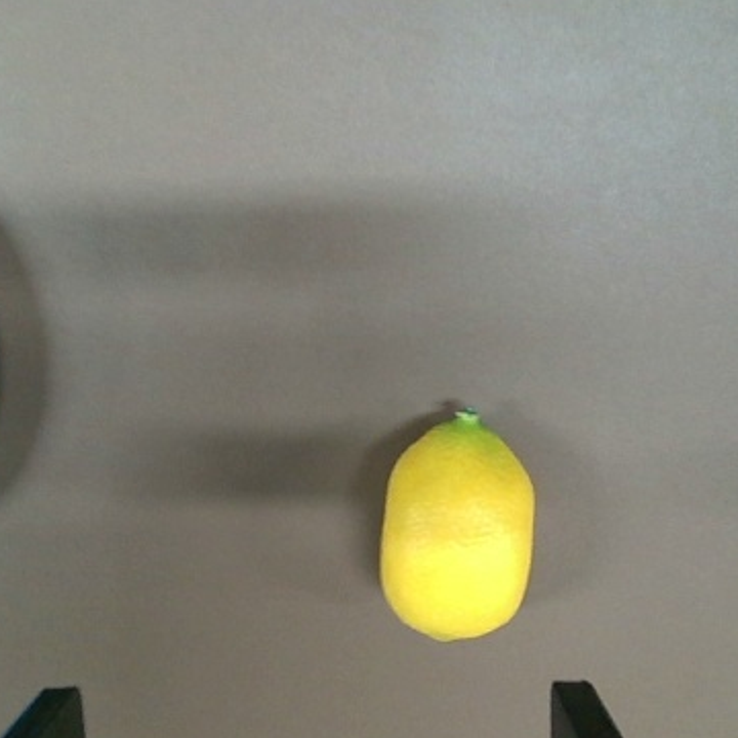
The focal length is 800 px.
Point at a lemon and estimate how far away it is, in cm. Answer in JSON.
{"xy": [458, 529], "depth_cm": 28.5}
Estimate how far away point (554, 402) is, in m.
0.327
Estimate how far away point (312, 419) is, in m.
0.337
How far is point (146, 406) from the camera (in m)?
0.342
